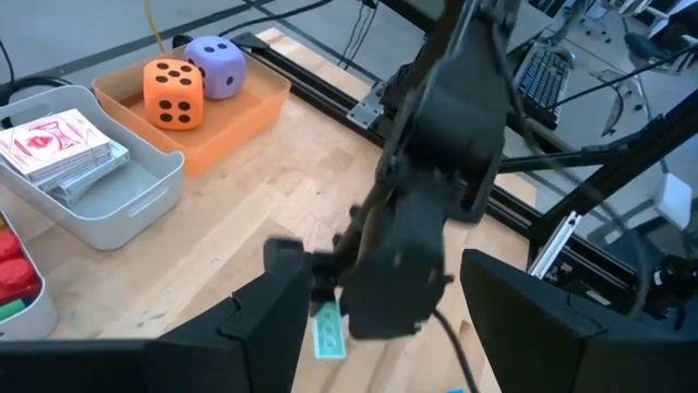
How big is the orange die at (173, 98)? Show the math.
True size ≈ 10.7 cm
Edge pixels: (173, 59), (173, 129)
Apparent size = 129 − 59 = 70 px
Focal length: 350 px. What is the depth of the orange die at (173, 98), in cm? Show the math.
Depth = focal length × true size ÷ apparent size = 350 × 10.7 ÷ 70 = 53.5 cm
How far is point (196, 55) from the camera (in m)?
0.586
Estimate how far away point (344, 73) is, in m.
0.842
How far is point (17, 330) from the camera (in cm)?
30.8
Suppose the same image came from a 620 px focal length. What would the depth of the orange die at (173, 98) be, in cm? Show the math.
Depth = focal length × true size ÷ apparent size = 620 × 10.7 ÷ 70 = 94.8 cm
